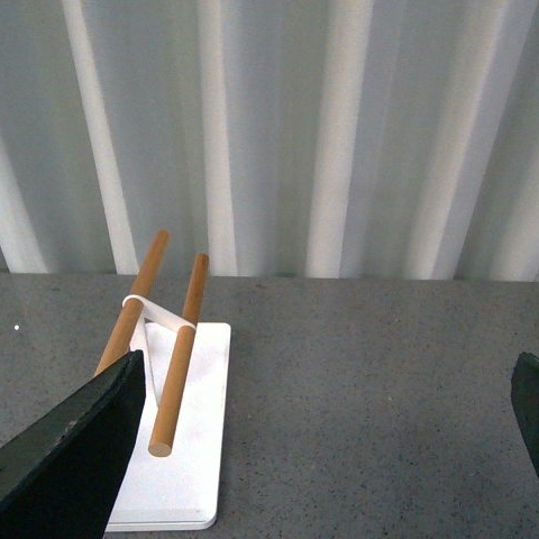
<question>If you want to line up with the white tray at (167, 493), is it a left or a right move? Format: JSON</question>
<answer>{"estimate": "left"}</answer>
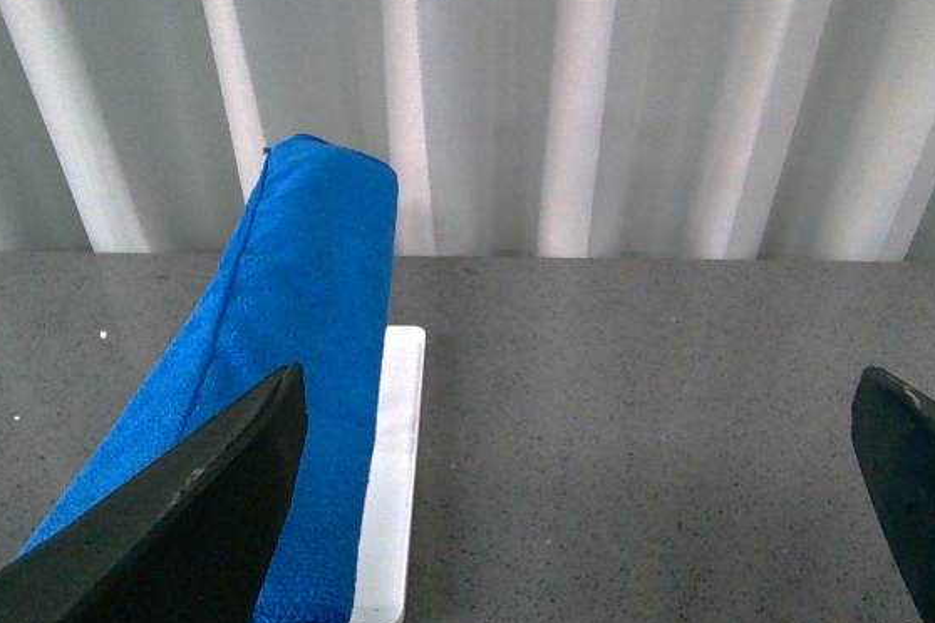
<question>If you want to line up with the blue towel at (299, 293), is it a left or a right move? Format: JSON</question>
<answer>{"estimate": "left"}</answer>
